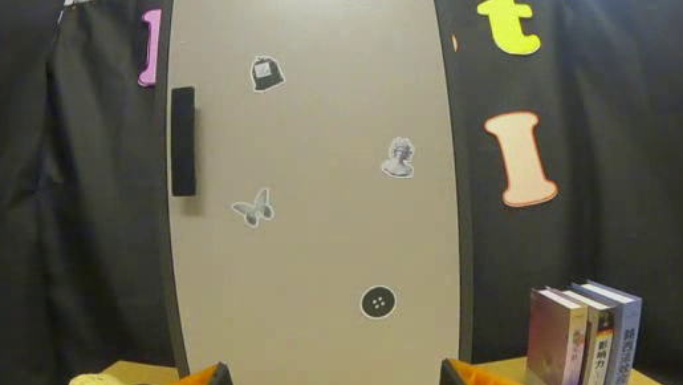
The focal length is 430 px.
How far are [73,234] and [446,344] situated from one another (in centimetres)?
117.1

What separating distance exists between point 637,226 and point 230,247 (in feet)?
3.41

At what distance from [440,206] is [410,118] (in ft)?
0.38

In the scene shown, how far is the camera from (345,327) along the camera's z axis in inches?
17.68

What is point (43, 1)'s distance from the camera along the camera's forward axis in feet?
3.85

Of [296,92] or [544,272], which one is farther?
[544,272]

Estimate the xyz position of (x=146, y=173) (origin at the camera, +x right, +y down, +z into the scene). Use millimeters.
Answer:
(-598, -66, 1241)

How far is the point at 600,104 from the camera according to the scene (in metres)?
1.11

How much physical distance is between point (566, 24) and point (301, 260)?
1342mm

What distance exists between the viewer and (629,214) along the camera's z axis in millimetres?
994

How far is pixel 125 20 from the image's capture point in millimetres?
1338

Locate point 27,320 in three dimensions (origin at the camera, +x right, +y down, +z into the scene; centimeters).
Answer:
(-91.5, 43.3, 97.2)

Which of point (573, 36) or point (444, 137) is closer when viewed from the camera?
point (444, 137)

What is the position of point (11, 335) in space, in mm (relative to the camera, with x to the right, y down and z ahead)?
(-936, 470, 904)

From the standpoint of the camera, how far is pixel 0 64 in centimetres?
99.3

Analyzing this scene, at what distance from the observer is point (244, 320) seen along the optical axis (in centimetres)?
45.2

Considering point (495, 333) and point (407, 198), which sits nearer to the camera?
point (407, 198)

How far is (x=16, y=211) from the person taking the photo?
3.353 feet

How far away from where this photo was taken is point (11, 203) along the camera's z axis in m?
1.01

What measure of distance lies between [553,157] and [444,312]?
39.86 inches

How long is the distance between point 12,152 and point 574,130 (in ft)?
5.73
